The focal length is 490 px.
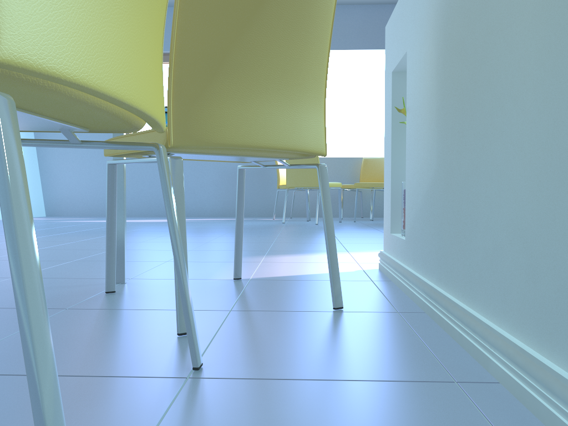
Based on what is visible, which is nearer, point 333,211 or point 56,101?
point 56,101

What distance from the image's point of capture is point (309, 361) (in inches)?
28.3

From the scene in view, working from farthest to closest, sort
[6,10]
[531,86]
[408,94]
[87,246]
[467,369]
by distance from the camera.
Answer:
1. [87,246]
2. [408,94]
3. [467,369]
4. [531,86]
5. [6,10]

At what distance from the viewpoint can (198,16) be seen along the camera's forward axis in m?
0.88

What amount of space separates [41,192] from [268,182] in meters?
2.76

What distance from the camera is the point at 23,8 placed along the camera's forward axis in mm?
353

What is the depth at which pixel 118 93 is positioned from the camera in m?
0.48

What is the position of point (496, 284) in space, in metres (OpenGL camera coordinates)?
(0.30, -0.10, -0.69)

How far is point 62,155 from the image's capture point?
5.96 meters

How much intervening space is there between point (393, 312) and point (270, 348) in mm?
353

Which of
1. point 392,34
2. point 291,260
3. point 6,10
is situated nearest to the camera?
point 6,10

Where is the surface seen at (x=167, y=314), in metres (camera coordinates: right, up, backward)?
(-0.24, -0.21, -1.00)

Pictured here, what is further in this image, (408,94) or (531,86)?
(408,94)

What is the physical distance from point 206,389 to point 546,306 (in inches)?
16.2

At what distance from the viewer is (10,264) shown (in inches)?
13.0

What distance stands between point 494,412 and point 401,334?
0.31 meters

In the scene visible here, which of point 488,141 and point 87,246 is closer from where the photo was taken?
point 488,141

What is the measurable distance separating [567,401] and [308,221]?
14.5 feet

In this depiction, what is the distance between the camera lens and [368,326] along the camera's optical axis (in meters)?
0.92

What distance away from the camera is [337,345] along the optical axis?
2.61 ft

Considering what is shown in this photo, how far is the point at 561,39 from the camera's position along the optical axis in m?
0.51

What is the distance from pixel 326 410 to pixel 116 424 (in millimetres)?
228

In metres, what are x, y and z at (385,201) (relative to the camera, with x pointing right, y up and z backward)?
(0.33, 0.04, -1.60)
